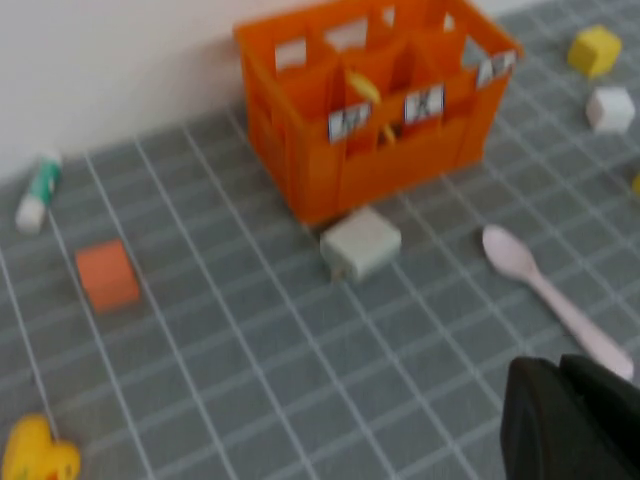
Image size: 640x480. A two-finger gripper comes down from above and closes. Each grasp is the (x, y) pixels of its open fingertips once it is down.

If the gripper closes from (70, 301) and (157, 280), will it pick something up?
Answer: Yes

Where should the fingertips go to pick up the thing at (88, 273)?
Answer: [[76, 295], [148, 272]]

